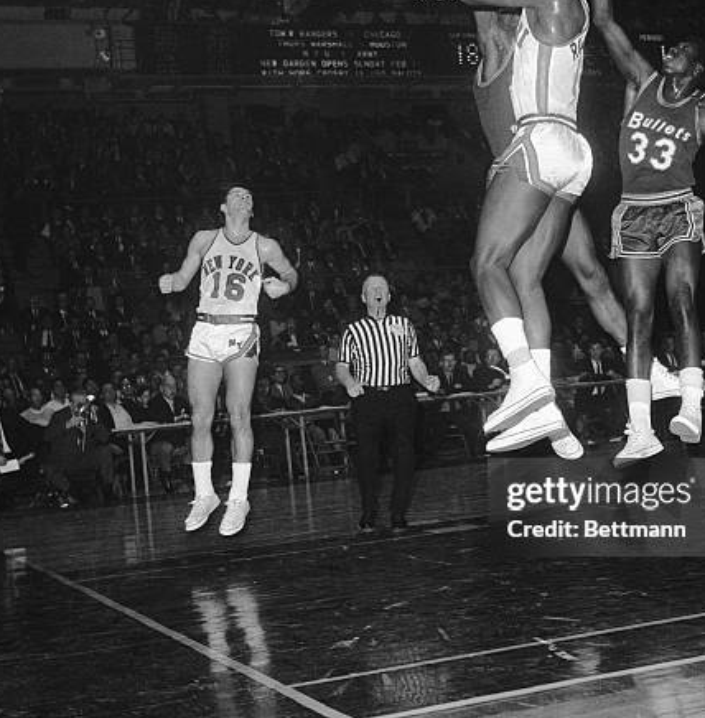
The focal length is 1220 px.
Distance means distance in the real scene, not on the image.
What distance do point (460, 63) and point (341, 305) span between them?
7050 mm

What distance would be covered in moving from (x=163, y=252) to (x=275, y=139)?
4.71m

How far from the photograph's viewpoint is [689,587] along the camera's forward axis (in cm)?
517

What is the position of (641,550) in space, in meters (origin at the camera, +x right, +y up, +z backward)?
(1.39, -0.92, -5.82)

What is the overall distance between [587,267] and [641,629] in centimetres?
161

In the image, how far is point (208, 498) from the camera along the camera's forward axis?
7.97 meters

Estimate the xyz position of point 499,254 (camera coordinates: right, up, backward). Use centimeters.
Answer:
(56, 40, -463)

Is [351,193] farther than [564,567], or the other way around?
[351,193]

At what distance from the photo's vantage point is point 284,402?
14.0m

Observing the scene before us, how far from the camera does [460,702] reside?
3.72 meters

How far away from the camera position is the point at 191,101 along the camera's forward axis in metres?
23.3

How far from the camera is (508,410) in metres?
4.60

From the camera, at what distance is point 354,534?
8.00m

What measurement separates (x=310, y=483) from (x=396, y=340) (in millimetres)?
4679

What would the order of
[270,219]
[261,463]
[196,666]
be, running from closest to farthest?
[196,666], [261,463], [270,219]

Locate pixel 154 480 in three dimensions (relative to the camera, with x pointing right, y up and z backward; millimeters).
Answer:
(-2198, -1341, -13680)

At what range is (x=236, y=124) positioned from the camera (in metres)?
23.1

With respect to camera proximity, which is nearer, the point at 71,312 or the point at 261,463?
the point at 261,463

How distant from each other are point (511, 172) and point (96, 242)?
15.2 m

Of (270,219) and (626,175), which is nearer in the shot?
(626,175)

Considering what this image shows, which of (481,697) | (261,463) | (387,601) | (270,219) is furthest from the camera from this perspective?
(270,219)

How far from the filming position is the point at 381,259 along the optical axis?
2035 centimetres

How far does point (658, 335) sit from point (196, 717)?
10.9 metres
